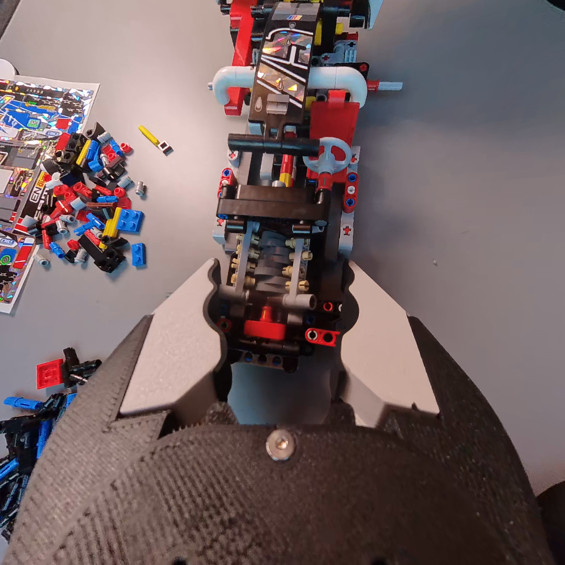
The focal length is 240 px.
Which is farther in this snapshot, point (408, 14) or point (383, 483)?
point (408, 14)

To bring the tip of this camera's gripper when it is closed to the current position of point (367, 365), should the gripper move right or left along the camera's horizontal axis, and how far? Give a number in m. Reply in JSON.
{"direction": "right", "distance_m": 0.026}

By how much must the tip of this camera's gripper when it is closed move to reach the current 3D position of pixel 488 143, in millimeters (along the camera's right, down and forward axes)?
(139, -79, 7)

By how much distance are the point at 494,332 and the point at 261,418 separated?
0.145 meters

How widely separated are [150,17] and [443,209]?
30.5 cm

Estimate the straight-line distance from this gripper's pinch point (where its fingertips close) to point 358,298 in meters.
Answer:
0.065

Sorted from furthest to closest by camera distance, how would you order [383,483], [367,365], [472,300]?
[472,300], [367,365], [383,483]

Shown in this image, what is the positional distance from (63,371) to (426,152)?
0.285 m

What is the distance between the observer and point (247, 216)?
11.5 cm

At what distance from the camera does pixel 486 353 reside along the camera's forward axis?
13.6cm

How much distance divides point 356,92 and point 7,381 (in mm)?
282

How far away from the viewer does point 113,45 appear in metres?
0.216

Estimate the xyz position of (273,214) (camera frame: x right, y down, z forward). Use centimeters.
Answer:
(-0.4, -3.2, 11.2)

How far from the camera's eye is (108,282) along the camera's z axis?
0.562 feet

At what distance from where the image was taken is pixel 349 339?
0.263ft

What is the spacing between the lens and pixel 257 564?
0.036 m

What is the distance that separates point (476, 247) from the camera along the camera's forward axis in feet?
0.485

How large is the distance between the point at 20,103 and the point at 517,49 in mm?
403

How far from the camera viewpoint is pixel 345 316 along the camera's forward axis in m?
0.108

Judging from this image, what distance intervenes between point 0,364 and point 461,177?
13.49 inches

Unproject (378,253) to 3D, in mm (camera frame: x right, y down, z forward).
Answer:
(63, -19, 154)

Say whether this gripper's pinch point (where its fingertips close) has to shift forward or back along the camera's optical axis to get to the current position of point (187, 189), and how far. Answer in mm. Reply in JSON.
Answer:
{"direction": "forward", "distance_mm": 27}

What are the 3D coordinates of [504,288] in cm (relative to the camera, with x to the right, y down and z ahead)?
(13.2, 0.4, 14.1)

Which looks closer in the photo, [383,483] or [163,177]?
[383,483]

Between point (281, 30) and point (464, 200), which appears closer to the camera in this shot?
point (281, 30)

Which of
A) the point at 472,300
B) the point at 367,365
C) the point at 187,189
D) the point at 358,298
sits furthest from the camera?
the point at 187,189

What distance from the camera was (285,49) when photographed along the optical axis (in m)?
0.107
